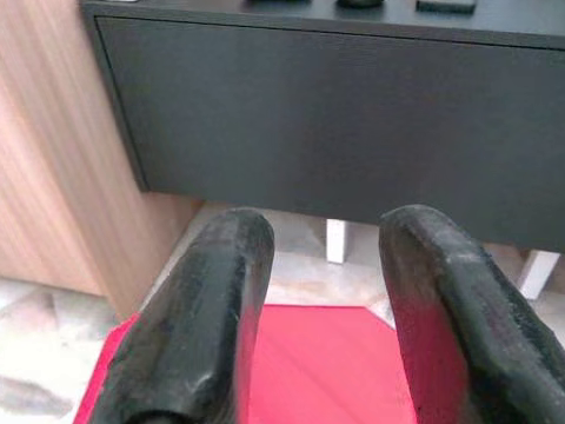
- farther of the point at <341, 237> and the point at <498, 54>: point at <341, 237>
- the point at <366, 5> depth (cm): 65.8
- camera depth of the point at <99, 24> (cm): 72.4
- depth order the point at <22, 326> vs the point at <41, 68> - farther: point at <22, 326>
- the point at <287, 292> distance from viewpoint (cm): 101.7
